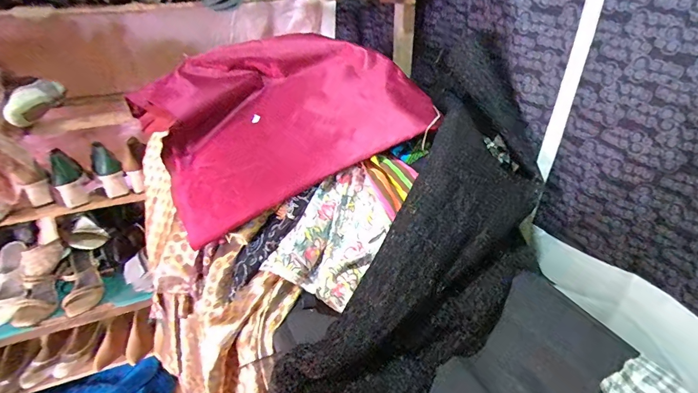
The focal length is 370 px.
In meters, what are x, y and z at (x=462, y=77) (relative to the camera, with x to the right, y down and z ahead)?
(0.281, -0.297, 0.916)

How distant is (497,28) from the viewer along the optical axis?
80.8 cm

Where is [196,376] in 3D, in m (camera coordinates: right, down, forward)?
(-0.332, 0.391, 0.798)

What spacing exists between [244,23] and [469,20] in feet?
2.543

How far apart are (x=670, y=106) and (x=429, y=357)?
54.7 cm

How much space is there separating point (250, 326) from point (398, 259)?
0.939 ft

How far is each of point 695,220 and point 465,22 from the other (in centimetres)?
63.6

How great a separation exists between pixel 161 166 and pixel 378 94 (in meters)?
0.475

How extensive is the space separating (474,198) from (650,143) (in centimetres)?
32.4

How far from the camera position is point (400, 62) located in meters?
1.114

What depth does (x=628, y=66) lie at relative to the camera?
61.3cm

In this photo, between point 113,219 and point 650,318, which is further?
point 113,219

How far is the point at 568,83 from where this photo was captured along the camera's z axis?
27.72 inches

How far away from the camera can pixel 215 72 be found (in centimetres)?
74.3

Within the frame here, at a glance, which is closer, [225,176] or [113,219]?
[225,176]

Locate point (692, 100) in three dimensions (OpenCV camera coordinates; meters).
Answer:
(0.525, -0.146, 0.561)

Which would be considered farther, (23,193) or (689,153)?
(23,193)

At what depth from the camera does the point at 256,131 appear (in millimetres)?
723

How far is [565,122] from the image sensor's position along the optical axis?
28.90 inches

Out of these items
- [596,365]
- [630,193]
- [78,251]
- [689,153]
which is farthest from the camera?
[78,251]

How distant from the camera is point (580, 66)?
67.9 centimetres

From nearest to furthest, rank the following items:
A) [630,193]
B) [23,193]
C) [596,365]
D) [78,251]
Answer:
[596,365] < [630,193] < [23,193] < [78,251]

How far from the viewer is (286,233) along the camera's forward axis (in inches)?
24.98
